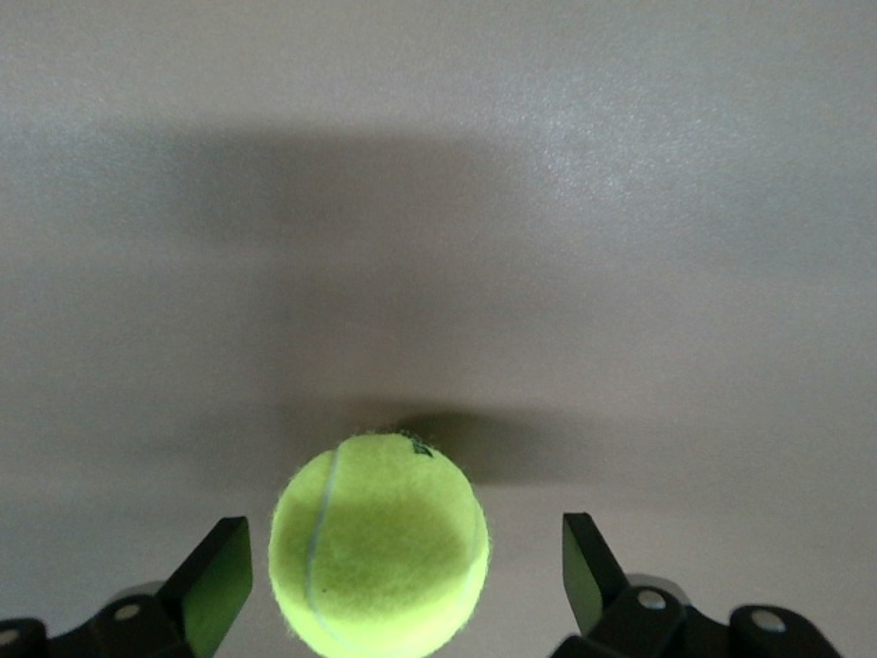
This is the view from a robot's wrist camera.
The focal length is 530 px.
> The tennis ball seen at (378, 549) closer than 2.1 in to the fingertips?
yes
